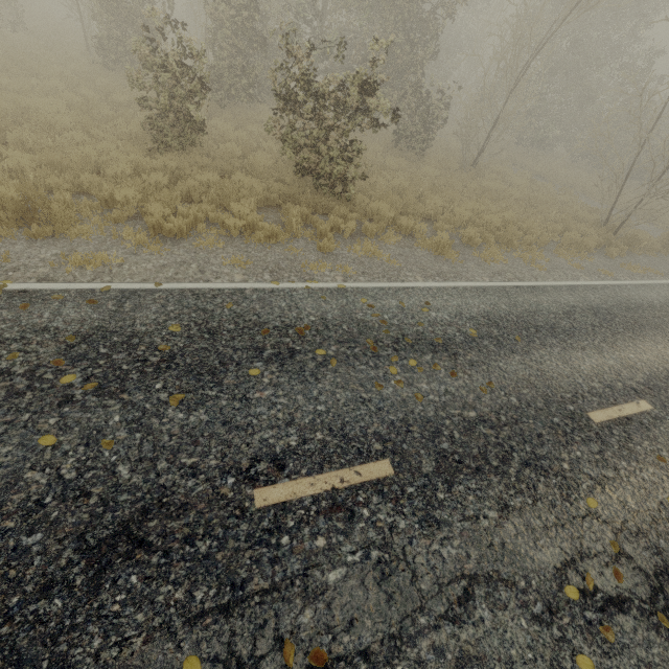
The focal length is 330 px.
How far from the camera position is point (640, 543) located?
3.73 meters

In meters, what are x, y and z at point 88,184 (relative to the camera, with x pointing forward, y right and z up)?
(7.13, -5.25, 3.20)

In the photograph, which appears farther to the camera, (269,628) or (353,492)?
(353,492)

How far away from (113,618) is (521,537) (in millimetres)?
3677

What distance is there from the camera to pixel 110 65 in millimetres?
15562

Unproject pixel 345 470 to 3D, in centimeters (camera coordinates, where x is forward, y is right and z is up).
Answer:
(357, 12, -146)

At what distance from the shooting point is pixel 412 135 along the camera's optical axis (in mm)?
16250

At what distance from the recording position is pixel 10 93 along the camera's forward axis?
9.61 m

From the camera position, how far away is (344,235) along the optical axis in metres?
8.31

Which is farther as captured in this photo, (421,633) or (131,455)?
(131,455)

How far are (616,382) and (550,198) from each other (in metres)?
12.3

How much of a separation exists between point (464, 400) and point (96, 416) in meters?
4.47

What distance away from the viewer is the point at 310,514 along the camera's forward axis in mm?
3178

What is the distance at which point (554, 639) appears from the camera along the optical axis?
290 centimetres

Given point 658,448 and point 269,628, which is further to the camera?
point 658,448

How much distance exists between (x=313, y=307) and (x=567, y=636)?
4.78 m

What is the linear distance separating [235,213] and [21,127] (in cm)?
637

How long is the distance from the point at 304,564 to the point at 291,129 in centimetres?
867

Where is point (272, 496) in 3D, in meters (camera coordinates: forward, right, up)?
(3.22, -0.60, -1.56)

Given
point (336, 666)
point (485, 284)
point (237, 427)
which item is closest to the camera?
point (336, 666)

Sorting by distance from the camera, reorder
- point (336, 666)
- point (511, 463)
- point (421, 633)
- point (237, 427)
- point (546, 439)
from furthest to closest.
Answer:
point (546, 439) → point (511, 463) → point (237, 427) → point (421, 633) → point (336, 666)

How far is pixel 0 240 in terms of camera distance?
5449mm

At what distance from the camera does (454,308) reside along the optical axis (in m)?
6.61
